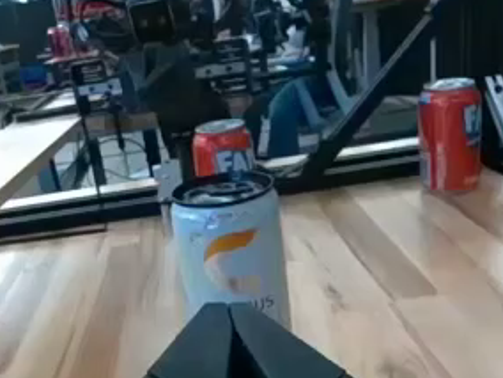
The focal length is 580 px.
Q: From end to end, how long is the red can at <448, 100>?
1) 451 mm
2) 240 mm
3) 128 mm
A: 3) 128 mm
